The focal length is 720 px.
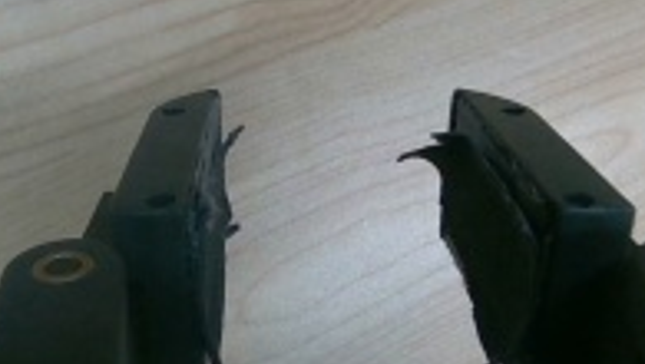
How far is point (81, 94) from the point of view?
0.137 meters

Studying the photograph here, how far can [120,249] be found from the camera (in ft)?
0.256

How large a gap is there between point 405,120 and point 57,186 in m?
0.075

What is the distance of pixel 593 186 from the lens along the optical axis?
0.272 ft

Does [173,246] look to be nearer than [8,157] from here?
Yes

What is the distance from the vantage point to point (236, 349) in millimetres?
149

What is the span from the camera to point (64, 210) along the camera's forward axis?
137 millimetres

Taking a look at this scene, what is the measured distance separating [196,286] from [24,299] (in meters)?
0.019

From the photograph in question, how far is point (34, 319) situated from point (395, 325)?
0.344 ft

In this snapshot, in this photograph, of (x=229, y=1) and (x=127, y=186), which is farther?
(x=229, y=1)

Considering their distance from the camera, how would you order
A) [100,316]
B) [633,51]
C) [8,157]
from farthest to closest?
1. [633,51]
2. [8,157]
3. [100,316]

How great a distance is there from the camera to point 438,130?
0.162m

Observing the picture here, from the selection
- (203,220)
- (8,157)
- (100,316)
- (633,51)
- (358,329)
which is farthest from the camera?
(633,51)

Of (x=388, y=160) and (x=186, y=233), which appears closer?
(x=186, y=233)

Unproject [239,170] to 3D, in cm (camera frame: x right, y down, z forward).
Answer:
(-1.7, -0.2, 14.8)

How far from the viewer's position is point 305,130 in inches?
5.99

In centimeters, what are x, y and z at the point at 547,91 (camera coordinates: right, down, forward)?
(5.3, -2.2, 17.2)

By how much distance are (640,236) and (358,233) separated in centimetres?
7.5

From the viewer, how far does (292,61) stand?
0.151m

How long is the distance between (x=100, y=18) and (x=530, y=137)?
0.283 feet

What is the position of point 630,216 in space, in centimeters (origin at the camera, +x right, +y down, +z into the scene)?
(3.3, 0.4, 7.9)

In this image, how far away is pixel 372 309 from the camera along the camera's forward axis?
6.24 inches

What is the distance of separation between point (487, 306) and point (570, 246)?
0.018m
